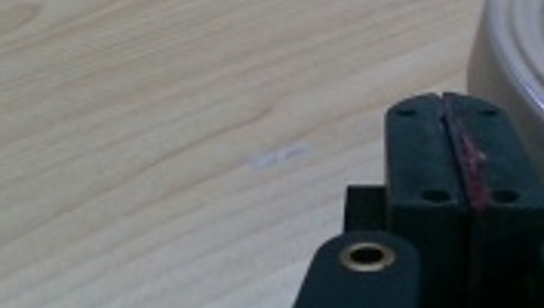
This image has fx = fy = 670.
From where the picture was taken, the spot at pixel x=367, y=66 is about 0.237 meters away.
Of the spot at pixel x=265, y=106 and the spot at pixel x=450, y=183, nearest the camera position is the spot at pixel x=450, y=183.
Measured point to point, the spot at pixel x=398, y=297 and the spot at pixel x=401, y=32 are 0.198 meters apart.
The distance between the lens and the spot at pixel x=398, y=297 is 0.066 meters.
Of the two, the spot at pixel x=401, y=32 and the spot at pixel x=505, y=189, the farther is the spot at pixel x=401, y=32.
